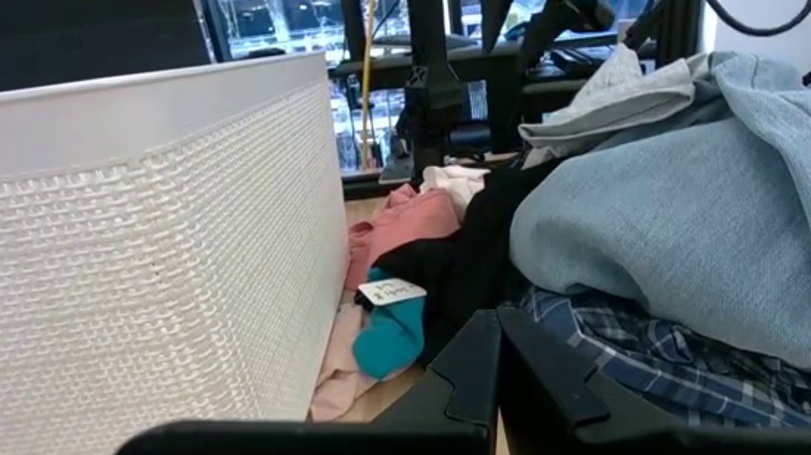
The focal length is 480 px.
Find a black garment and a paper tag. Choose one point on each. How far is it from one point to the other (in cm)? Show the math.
Black garment: at (459, 265), depth ≈ 40.8 cm
Paper tag: at (387, 290), depth ≈ 41.8 cm
Gap across the image ≈ 6.7 cm
Depth gap = 41.8 - 40.8 = 1.0 cm
Distance = sqrt(gap across the image^2 + depth gap^2) = sqrt(6.7^2 + 1.0^2) = 6.8 cm
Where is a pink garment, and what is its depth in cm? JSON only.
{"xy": [416, 217], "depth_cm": 49.3}
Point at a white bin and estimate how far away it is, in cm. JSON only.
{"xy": [158, 224], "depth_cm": 18.4}
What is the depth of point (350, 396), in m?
0.344
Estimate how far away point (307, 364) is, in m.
0.331
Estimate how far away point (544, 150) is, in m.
0.402
